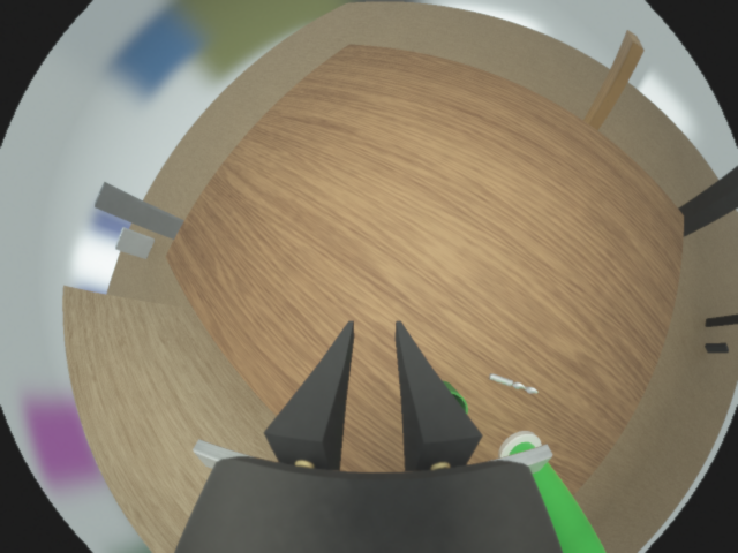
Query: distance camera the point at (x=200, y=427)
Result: approximately 457 mm
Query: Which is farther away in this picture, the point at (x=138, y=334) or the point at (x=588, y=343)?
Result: the point at (x=138, y=334)
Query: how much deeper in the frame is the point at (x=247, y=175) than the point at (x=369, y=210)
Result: approximately 124 mm
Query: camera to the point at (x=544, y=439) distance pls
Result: approximately 322 mm
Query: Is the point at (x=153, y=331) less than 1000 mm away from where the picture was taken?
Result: yes
